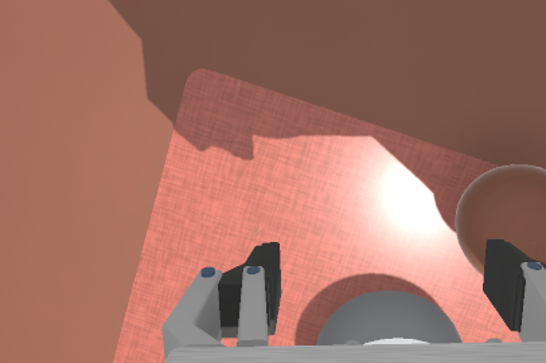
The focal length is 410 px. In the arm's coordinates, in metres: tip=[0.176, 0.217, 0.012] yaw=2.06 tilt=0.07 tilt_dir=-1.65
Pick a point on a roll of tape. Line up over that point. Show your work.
Roll of tape: at (387, 321)
Going straight down, the gripper lands at: (368, 194)
Offset right in the picture ≈ 0.010 m
Offset up in the picture ≈ -0.065 m
Picture right, in the arm's axes = (cos(yaw), sin(yaw)) = (cos(2.06), sin(2.06)) = (-0.470, 0.883)
Picture up, in the arm's axes = (-sin(yaw), cos(yaw)) = (-0.883, -0.470)
Move = offset right · picture right + offset up · picture up = 0.010 · (-0.470, 0.883) + (-0.065) · (-0.883, -0.470) = (0.053, 0.039) m
Goal = tip + move = (0.176, 0.217) + (0.053, 0.039) = (0.229, 0.256) m
Distance to move = √(0.053² + 0.039²) = 0.066 m
Already lined up (within 0.02 m)? 0.066 ≥ 0.02, so no
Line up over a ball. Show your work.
Ball: at (525, 217)
Going straight down, the gripper lands at: (368, 194)
Offset right in the picture ≈ 0.069 m
Offset up in the picture ≈ 0.009 m (measured parallel to the ground, though from here the point appears below the landing spot)
Picture right, in the arm's axes = (cos(yaw), sin(yaw)) = (cos(2.06), sin(2.06)) = (-0.470, 0.883)
Picture up, in the arm's axes = (-sin(yaw), cos(yaw)) = (-0.883, -0.470)
Move = offset right · picture right + offset up · picture up = 0.069 · (-0.470, 0.883) + 0.009 · (-0.883, -0.470) = (-0.040, 0.057) m
Goal = tip + move = (0.176, 0.217) + (-0.040, 0.057) = (0.136, 0.274) m
Distance to move = √((-0.040)² + 0.057²) = 0.070 m
Already lined up (within 0.02 m)? 0.070 ≥ 0.02, so no
